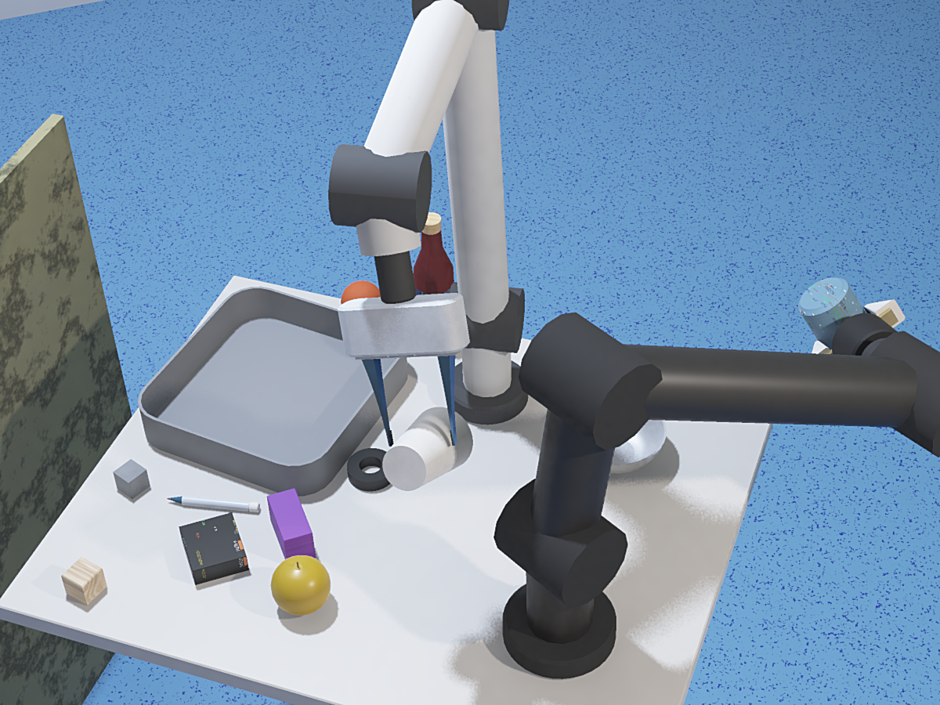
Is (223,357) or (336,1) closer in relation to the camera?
(223,357)

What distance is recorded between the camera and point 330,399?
96.48 inches

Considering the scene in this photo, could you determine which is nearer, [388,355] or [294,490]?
[388,355]

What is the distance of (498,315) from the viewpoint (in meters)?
2.294

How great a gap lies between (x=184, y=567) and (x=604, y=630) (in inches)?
22.41

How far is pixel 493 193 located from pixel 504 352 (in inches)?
11.88

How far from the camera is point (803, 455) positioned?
350.5cm

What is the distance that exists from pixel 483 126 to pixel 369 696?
2.343 feet

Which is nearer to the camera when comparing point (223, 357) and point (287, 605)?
point (287, 605)

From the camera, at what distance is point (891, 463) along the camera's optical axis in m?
3.481

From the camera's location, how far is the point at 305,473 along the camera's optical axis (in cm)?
228.4

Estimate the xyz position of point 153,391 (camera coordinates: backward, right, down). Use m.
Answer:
(-2.416, -0.458, 0.056)

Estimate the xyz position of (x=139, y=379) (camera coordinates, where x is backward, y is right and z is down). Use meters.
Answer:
(-3.736, -0.740, 0.061)

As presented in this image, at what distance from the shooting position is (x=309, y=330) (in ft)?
8.414

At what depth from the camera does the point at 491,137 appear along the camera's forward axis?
2.042 m

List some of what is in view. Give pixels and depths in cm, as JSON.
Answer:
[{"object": "bin", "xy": [266, 393], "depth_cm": 246.3}, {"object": "marker", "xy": [217, 503], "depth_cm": 229.0}]

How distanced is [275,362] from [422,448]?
0.672 meters

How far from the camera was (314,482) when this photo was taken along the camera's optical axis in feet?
7.552
